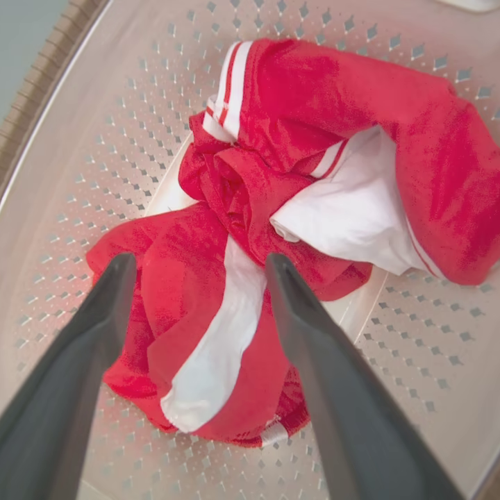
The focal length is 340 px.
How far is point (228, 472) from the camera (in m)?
0.21
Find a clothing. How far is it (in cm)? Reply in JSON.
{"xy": [357, 126], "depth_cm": 16.8}
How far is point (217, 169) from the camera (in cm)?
21.2
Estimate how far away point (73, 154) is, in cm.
19.4
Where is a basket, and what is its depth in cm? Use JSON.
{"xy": [59, 174], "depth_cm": 19.3}
